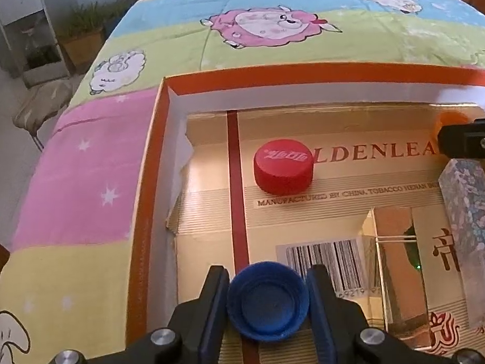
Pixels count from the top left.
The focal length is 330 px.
Sweeping a ruler's edge bottom-to-top across the picture, which object does it meet first, the blue bottle cap at pixel (268,307) or the red cap at pixel (283,166)?
The blue bottle cap
Facing the same way as the lens, would the orange-rimmed shallow box at pixel (147,192) be off to your right or left?
Left
After exchanging the two side halves of this picture, would the left half contain the part of the gold carton at pixel (395,266)?
Yes
